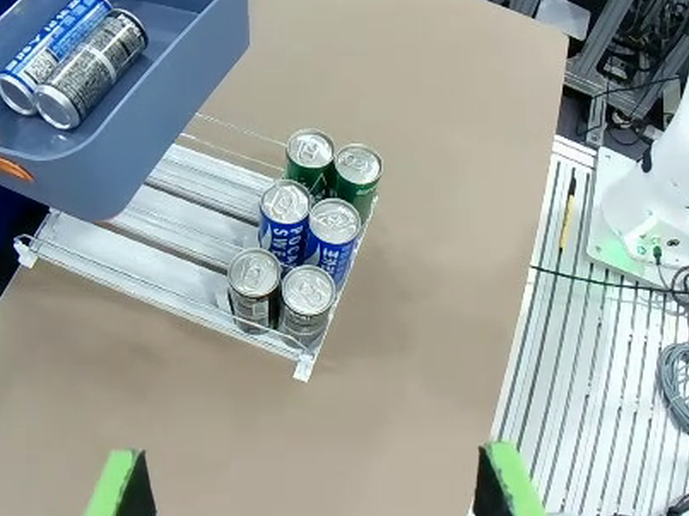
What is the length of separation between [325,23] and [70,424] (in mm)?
698

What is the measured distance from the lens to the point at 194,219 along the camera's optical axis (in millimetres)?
737

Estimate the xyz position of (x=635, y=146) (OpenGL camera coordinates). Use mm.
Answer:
(1077, 414, -2085)

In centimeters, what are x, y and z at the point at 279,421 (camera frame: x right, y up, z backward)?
(-7.0, -17.7, -64.9)

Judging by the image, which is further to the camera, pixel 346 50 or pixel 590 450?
pixel 346 50

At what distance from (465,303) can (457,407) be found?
0.132 meters

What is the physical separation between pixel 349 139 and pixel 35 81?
454 mm

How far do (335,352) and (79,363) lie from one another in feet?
0.960

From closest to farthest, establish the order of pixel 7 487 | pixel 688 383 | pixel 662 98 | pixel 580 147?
pixel 7 487, pixel 688 383, pixel 580 147, pixel 662 98

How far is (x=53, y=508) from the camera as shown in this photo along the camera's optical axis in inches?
22.26

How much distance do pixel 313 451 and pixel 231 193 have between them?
0.332 m

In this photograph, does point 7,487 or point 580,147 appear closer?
point 7,487

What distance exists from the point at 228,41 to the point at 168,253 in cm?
28.4

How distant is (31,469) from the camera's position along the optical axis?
1.904 ft

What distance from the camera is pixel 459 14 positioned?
3.255 feet

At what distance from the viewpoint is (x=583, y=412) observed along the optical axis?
33.26 inches

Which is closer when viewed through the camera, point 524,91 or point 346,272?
point 346,272

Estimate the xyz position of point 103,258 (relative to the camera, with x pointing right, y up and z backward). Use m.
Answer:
(-0.288, 0.000, -0.698)

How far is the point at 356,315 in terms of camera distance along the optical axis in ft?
2.356

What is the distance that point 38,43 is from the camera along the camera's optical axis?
1.581ft

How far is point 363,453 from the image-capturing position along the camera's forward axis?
25.43 inches

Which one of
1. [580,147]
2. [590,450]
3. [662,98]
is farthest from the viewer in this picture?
[662,98]

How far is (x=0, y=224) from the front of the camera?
0.777 meters
